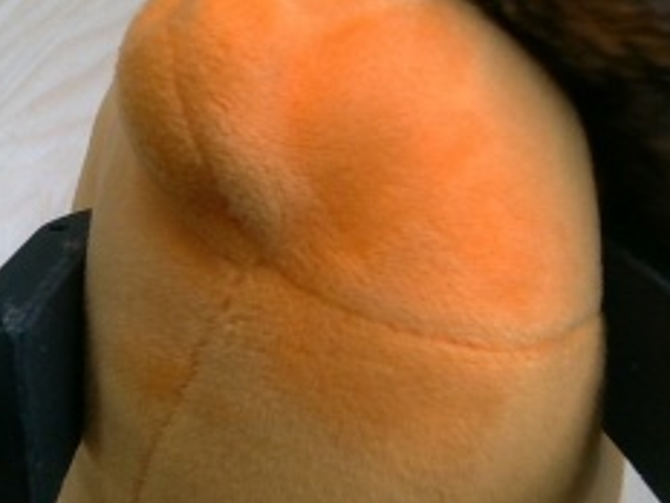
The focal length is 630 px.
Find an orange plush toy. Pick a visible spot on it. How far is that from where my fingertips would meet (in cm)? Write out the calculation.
Where the fingertips would meet: at (327, 247), depth ≈ 11.4 cm
Orange plush toy: at (345, 276), depth ≈ 6.3 cm
Ahead = object depth - fingertip depth = 6.3 - 11.4 = -5.1 cm
Right of the fingertips ≈ -0.3 cm
Down from the fingertips ≈ 0.0 cm
Straight-line distance = √(ahead² + right² + down²) = √((-5.1)² + (-0.3)² + 0.0²) = 5.1 cm
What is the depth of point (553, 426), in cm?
6.6
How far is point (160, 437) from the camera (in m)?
0.070
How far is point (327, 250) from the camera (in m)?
0.063
